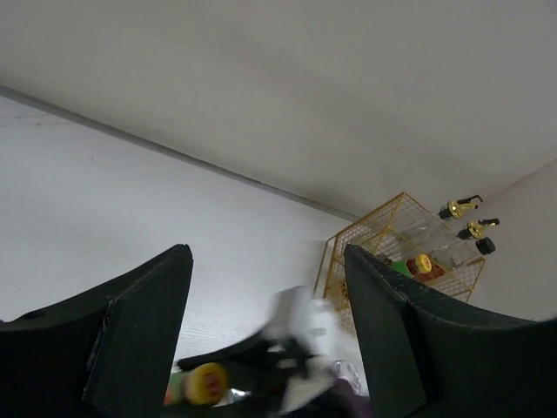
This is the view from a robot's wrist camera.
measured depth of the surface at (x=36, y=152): 21.0 inches
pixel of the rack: (x=400, y=252)
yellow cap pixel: (x=206, y=383)
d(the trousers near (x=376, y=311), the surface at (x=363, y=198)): not in this picture
